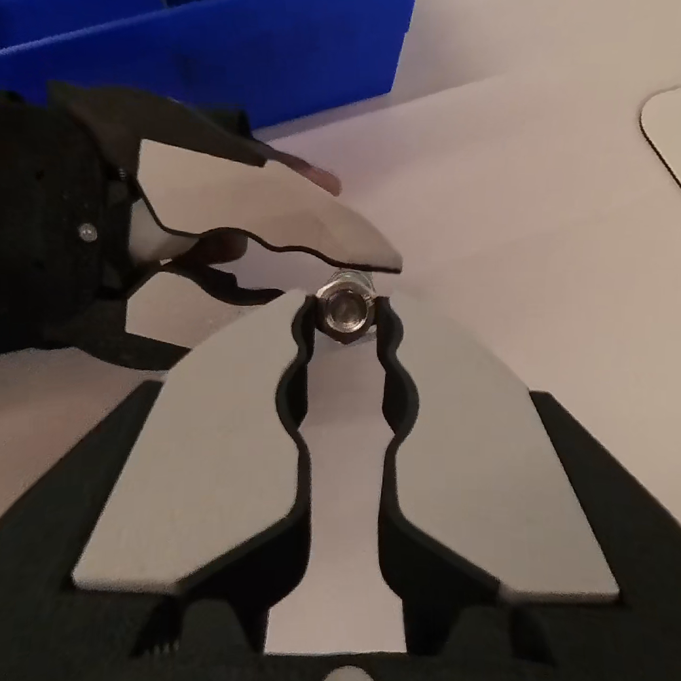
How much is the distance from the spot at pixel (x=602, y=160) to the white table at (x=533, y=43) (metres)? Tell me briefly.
Looks like 0.11 metres.
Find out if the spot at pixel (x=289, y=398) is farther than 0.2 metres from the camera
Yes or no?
no
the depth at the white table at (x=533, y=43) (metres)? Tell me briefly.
That's 0.38 metres.
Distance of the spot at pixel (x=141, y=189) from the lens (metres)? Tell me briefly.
Close to 0.17 metres.
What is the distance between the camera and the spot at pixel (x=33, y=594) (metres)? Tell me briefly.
The depth is 0.06 metres.
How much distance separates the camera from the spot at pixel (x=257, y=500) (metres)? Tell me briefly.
0.07 metres or so.
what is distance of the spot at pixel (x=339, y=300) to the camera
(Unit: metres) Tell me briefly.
Roughly 0.14 metres from the viewpoint.
